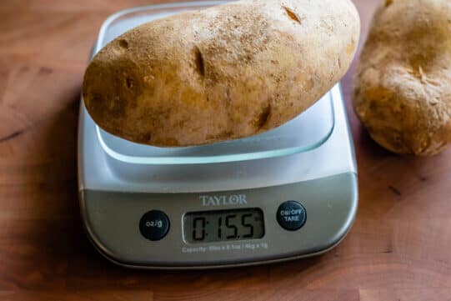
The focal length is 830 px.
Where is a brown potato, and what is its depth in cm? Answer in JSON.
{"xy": [222, 67], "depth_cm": 40.7}
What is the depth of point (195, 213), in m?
0.451
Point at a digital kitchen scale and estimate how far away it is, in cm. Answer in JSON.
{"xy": [216, 187], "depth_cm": 45.6}
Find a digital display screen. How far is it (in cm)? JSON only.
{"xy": [223, 225], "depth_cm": 45.1}
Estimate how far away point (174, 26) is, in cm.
41.4
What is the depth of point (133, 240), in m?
0.441
